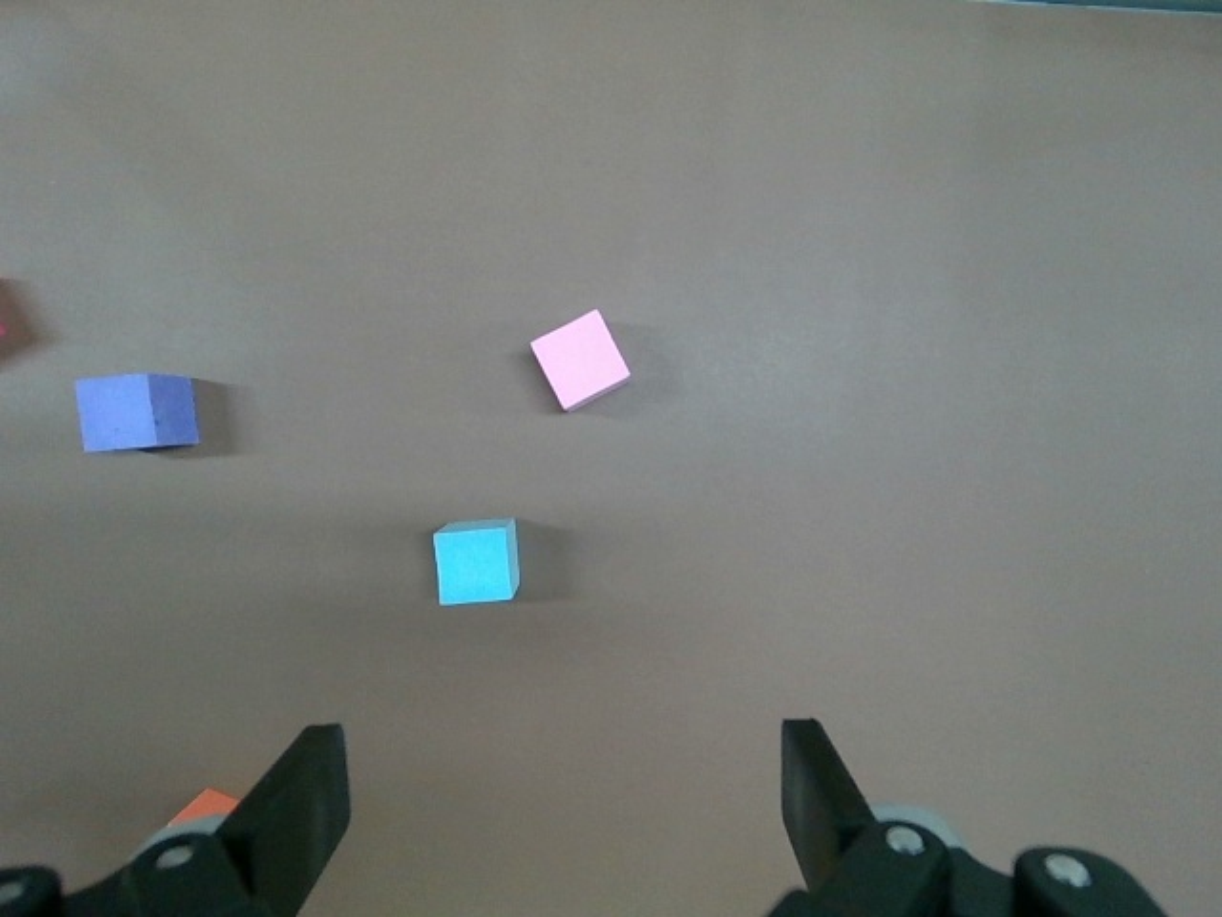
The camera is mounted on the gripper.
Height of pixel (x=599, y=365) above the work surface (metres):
0.05
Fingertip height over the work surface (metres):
0.48
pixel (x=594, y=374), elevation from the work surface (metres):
0.05
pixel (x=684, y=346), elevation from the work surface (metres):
0.00
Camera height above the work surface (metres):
0.64
